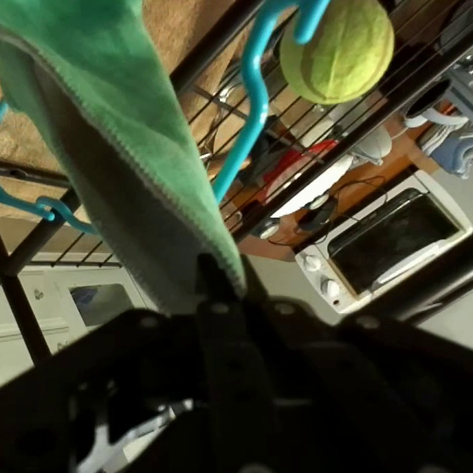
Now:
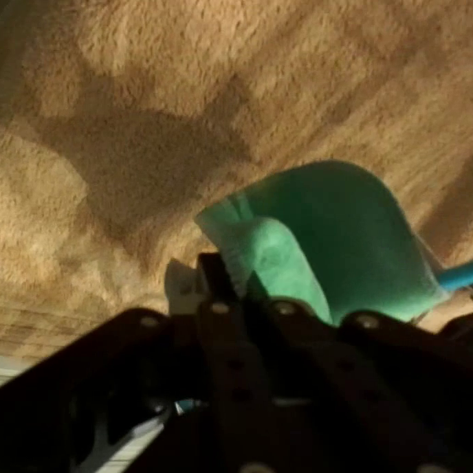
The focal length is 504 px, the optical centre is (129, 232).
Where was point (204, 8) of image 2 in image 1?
out of view
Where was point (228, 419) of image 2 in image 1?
on the gripper
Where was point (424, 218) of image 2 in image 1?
[198, 5]
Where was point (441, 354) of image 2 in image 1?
on the gripper
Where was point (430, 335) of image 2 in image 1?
on the gripper
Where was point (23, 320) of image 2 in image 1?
out of view
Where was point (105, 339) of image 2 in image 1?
on the gripper
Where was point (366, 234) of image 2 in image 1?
out of view
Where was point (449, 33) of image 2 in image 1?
out of view
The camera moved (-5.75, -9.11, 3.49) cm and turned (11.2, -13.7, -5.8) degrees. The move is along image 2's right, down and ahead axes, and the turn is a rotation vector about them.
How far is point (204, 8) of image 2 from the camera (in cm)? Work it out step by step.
Same point in image 1: out of view, so can't triangulate
Estimated depth ≈ 23.7 cm
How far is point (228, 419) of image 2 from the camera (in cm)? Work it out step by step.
Same point in image 1: it moves with the camera, so can't triangulate
Estimated depth ≈ 8.1 cm
